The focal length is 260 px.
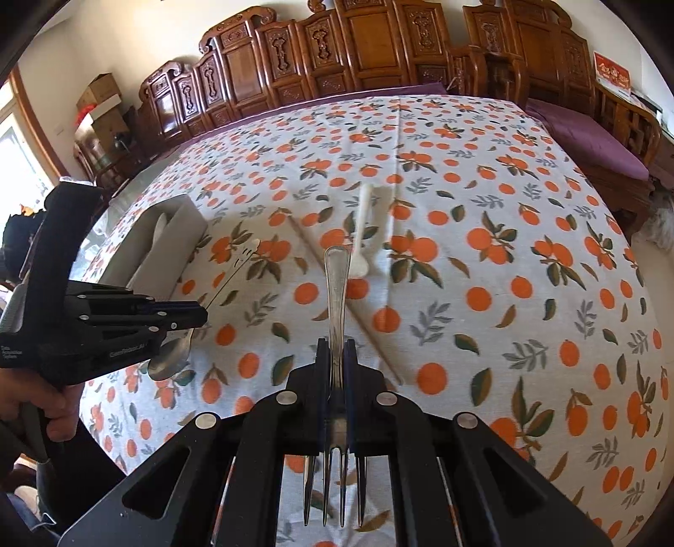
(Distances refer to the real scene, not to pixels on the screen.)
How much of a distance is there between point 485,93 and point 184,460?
83.7 centimetres

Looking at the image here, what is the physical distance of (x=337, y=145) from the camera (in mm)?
371

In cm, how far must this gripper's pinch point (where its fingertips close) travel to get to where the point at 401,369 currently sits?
5.6

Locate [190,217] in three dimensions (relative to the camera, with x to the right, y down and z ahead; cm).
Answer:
(-18.6, -8.5, 28.7)

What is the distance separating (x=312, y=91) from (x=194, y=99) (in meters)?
0.81

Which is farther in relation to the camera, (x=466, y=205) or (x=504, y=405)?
(x=466, y=205)

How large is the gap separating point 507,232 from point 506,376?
13.6cm

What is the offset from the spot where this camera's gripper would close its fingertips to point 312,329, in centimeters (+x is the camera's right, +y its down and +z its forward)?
(-1.9, -0.2, 6.5)

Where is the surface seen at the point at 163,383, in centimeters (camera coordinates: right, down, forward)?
(-16.3, 9.4, 19.3)

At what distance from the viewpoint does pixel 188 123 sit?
1275mm

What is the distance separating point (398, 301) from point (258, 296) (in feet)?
0.40

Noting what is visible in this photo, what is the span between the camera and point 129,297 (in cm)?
16.2

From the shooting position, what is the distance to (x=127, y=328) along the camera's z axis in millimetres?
120

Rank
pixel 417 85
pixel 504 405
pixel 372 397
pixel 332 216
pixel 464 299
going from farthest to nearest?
pixel 417 85, pixel 332 216, pixel 464 299, pixel 504 405, pixel 372 397

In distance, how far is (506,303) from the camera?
0.17 meters

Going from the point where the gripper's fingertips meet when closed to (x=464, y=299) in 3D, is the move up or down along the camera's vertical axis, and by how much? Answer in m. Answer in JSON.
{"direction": "up", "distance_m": 0.025}

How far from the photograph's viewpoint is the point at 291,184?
1.076ft

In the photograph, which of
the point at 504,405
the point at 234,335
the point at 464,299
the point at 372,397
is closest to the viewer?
the point at 372,397

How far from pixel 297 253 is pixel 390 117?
35.8 cm

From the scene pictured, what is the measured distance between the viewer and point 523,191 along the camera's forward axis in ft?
0.74

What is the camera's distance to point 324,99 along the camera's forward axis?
98.0 cm

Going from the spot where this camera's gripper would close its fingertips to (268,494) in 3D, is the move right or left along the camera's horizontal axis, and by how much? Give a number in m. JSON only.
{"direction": "left", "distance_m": 0.016}

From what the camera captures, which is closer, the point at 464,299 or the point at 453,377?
the point at 453,377

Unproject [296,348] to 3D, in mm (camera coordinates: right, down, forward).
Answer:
(-29, 48, 188)

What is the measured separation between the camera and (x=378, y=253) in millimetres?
222

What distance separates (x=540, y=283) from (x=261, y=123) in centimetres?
71.7
